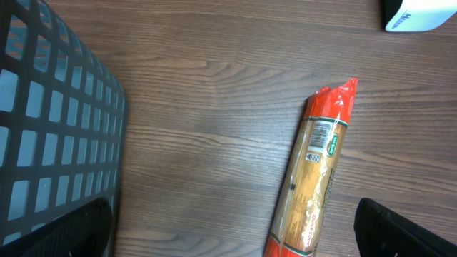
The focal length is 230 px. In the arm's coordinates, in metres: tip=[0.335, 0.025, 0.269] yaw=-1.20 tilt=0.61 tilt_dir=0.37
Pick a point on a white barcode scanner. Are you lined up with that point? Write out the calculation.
White barcode scanner: pixel (411, 15)
Going straight down, the gripper lands at: (228, 177)
Gap right in the image ≈ 0.280 m
Gap up in the image ≈ 0.248 m
Image right, in the arm's axes = (cos(yaw), sin(yaw)) = (cos(-1.20), sin(-1.20)) = (0.362, -0.932)
Image up, in the arm's axes = (-sin(yaw), cos(yaw)) = (0.932, 0.362)
Move = gap right × image right + gap up × image up = 0.280 × (0.362, -0.932) + 0.248 × (0.932, 0.362) = (0.332, -0.171) m
Goal = tip + move = (0.335, 0.025) + (0.332, -0.171) = (0.667, -0.146) m
Distance to move = √(0.332² + (-0.171)²) = 0.373 m
Lined up (within 0.02 m)? 0.373 ≥ 0.02, so no
